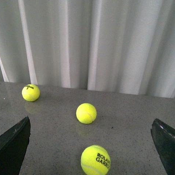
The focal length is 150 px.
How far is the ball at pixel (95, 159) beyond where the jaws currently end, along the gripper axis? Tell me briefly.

Roughly 11.1 centimetres.

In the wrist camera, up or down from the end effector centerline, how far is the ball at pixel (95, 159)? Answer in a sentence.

Nudge it 20.8 centimetres down.

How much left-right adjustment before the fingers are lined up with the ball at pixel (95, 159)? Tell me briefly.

Best guess: 3.0 centimetres to the right.

